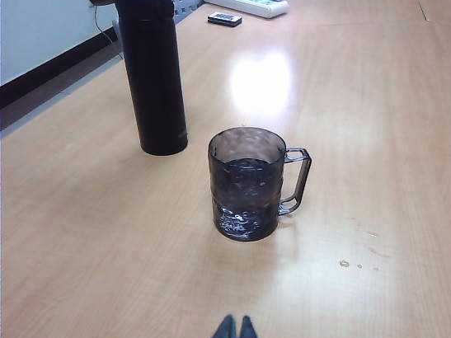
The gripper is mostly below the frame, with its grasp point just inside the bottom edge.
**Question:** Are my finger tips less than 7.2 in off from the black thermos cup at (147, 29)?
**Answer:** no

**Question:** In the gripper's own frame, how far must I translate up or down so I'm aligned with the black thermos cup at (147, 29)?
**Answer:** up by 2.4 in

